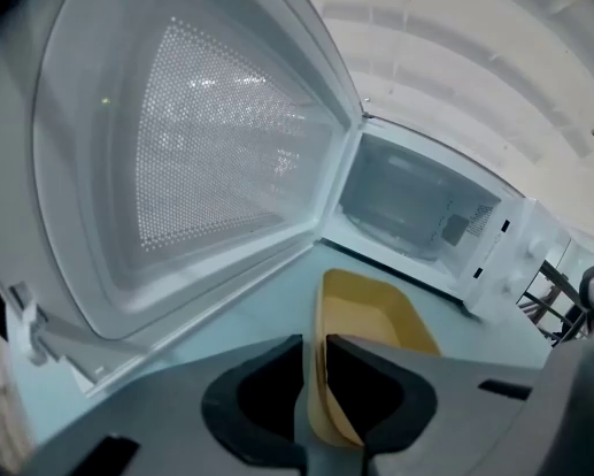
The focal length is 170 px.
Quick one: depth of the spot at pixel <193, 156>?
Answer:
Roughly 89mm.
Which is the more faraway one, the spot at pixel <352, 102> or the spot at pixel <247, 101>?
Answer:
The spot at pixel <352, 102>.
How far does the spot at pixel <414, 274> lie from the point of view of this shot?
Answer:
Roughly 288mm.
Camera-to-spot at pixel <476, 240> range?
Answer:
Roughly 232mm.
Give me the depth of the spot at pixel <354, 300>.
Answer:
Roughly 177mm.
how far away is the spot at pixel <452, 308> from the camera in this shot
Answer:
Roughly 251mm.
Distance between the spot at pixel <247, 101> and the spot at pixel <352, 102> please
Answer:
Roughly 164mm.
